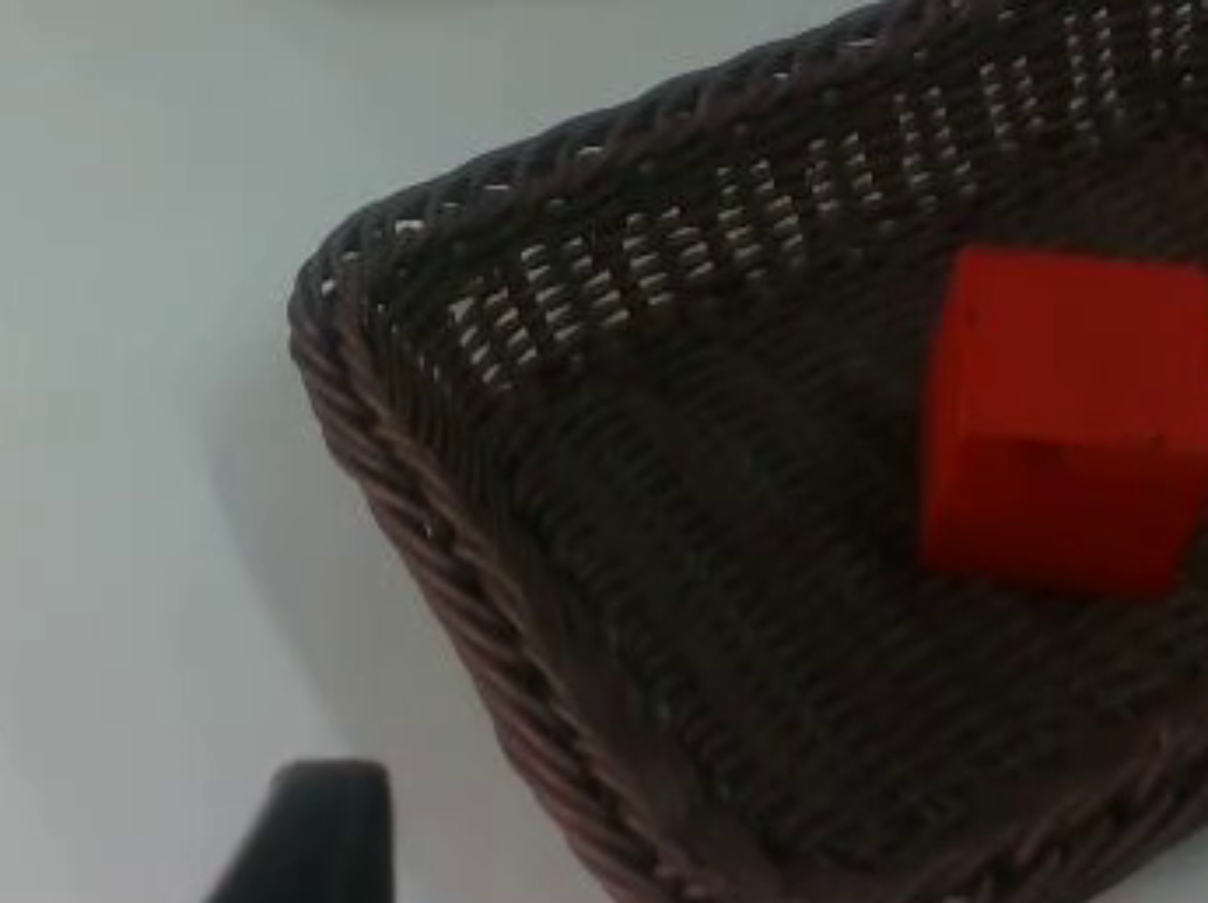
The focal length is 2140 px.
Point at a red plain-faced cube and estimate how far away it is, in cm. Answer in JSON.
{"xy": [1073, 425], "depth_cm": 41.4}
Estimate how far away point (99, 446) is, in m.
0.50
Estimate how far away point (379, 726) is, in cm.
44.8
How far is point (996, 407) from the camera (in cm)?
41.8
